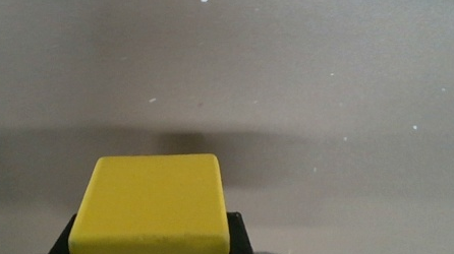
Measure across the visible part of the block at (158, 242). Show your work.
Actual size ≈ 4.7 cm
Edge pixels: (69, 242), (228, 242)
Size in pixels = 228 − 69 = 159 px
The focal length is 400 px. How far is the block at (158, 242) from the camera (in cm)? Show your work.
Distance = focal length × actual size ÷ size in pixels = 400 × 4.7 ÷ 159 = 11.8 cm
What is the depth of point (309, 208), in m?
0.196
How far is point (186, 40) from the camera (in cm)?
16.5
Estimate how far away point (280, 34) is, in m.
0.162
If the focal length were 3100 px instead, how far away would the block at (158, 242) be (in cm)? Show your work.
Distance = focal length × actual size ÷ size in pixels = 3100 × 4.7 ÷ 159 = 91.6 cm
